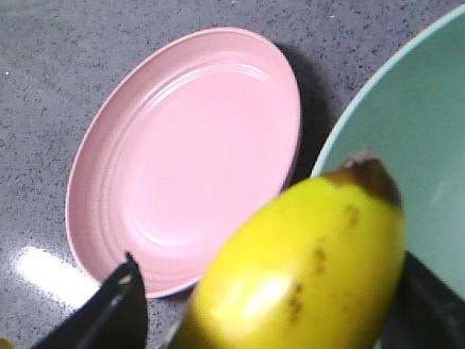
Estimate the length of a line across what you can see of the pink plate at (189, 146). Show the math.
Physical span: about 19.7 cm
Opposite edges: (80, 265), (279, 52)
Span in the image = sqrt((279 - 80)^2 + (265 - 52)^2) = 291 px
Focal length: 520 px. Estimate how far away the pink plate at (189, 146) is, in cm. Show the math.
Distance from the camera = focal length * physical span / span in the image = 520 * 19.7 / 291 = 35.2 cm
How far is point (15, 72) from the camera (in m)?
0.594
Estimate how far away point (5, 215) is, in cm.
47.0
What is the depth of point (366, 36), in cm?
33.8
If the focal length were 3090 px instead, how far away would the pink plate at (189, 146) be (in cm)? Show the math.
Distance from the camera = focal length * physical span / span in the image = 3090 * 19.7 / 291 = 209.2 cm
